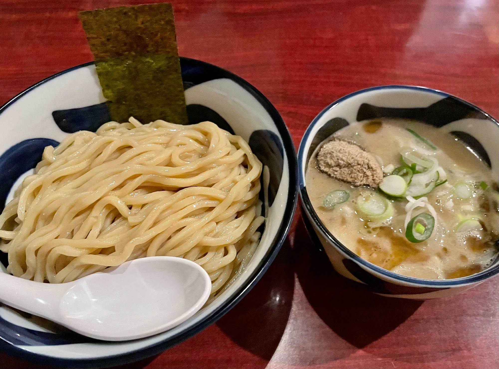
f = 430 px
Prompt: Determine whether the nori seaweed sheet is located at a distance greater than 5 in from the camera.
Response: Yes.

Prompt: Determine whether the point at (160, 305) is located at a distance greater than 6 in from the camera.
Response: Yes.

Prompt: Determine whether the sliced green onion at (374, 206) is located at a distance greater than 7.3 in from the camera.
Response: Yes.

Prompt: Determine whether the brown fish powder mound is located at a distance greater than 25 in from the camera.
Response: No.

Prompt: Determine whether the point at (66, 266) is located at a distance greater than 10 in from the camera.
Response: No.

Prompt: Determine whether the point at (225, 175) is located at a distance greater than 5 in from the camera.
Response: Yes.

